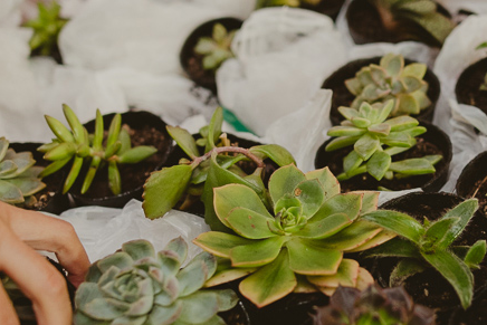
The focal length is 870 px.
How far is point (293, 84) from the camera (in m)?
0.615
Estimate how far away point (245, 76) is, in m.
0.621
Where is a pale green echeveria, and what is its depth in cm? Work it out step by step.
Location: (150, 309)
Opposite edges: (76, 324), (235, 295)
Apparent size = √((235 − 76)² + (324 − 295)²) = 162 px
True size ≈ 8.4 cm
Depth = focal length × true size / apparent size = 870 × 8.4 / 162 = 45.1 cm
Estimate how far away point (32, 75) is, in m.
0.656
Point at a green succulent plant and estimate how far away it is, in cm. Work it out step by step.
Location: (292, 236)
Opposite edges: (194, 241), (388, 233)
Apparent size = √((388 − 194)² + (241 − 233)²) = 194 px
True size ≈ 10.8 cm
Depth = focal length × true size / apparent size = 870 × 10.8 / 194 = 48.4 cm
